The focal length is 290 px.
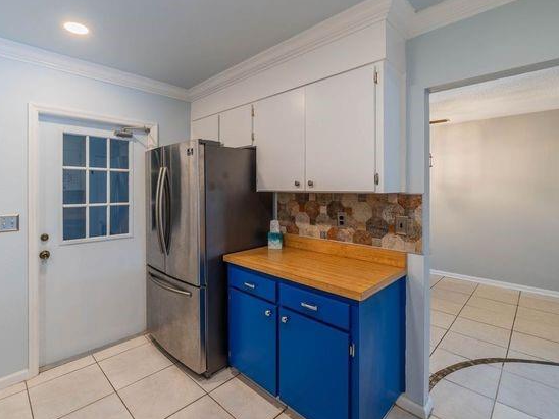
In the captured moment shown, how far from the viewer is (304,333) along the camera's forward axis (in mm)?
1783

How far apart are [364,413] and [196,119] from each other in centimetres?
271

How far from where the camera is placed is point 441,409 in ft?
6.86

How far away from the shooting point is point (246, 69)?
2.30 metres

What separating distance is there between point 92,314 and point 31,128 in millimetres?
1591

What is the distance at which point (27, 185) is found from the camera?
1952mm

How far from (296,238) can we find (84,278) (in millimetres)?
1839

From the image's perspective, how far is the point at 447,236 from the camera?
4.90 m

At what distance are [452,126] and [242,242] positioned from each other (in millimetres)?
4094

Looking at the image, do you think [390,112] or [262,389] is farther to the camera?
[262,389]

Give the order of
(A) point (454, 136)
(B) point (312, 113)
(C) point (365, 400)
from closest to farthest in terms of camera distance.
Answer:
(C) point (365, 400)
(B) point (312, 113)
(A) point (454, 136)

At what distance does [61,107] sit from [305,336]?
2451 millimetres

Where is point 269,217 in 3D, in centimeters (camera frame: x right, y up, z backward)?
(-11, -6, -263)

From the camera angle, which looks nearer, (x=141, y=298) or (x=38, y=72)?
(x=38, y=72)

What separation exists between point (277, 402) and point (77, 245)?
1955mm

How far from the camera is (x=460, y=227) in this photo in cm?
481

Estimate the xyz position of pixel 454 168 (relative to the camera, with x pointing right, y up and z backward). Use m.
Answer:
(2.66, 0.66, -4.77)

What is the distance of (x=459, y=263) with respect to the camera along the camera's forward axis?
191 inches

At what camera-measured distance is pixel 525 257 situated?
4344 millimetres

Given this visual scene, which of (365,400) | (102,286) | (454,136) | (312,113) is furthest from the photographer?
(454,136)

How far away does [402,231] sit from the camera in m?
2.02

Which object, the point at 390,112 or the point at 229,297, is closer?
the point at 390,112

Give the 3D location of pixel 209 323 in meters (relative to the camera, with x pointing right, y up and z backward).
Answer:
(-0.53, -0.83, -2.17)
